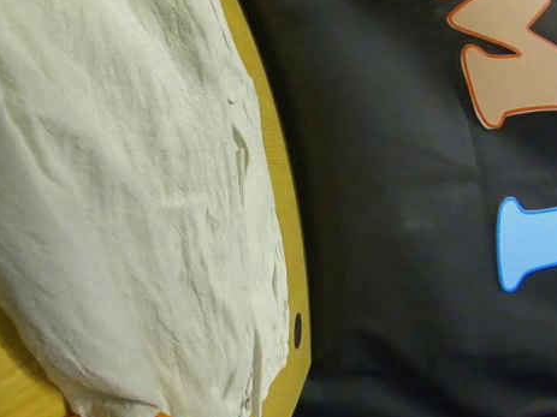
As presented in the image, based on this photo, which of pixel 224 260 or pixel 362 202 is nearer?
pixel 224 260

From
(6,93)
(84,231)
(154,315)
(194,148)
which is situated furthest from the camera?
(194,148)

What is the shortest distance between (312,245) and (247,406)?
477 mm

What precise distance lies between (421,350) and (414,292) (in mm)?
134

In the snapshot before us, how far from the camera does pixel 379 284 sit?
0.648 metres

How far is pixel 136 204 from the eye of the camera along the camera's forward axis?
0.123 metres

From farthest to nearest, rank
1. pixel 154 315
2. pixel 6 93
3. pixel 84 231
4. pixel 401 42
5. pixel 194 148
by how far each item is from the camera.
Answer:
pixel 401 42 > pixel 194 148 > pixel 154 315 > pixel 84 231 > pixel 6 93

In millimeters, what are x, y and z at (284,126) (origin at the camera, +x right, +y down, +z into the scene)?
(18, -157, 662)

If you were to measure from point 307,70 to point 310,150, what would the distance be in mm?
154

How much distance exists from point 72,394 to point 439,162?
2.044 ft

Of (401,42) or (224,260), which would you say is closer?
(224,260)

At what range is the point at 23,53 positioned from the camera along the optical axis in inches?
3.34

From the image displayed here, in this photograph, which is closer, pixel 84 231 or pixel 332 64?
pixel 84 231

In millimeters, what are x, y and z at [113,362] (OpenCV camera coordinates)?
(-47, 53, 100)

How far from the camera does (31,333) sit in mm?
81

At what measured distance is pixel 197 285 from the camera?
6.20 inches

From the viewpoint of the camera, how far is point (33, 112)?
8.6 cm

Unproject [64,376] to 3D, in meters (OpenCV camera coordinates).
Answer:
(-0.058, 0.056, 0.088)

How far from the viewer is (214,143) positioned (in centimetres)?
18.2

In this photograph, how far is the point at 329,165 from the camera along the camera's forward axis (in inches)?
25.33

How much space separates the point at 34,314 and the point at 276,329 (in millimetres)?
274

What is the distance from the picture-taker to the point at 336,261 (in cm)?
66.8

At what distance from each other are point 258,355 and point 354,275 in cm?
46.1
